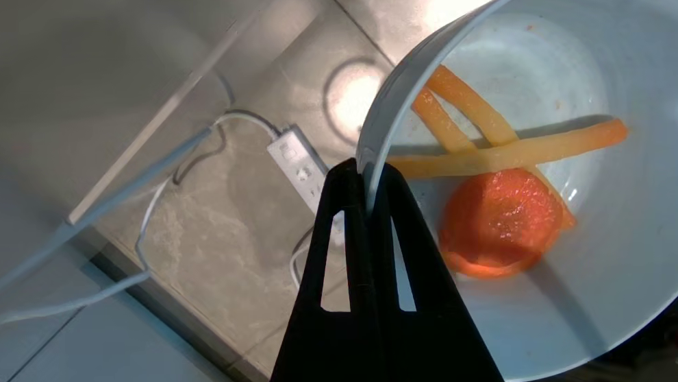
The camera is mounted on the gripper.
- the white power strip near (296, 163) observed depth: 732mm
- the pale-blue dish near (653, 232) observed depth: 194mm
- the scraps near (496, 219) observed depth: 199mm
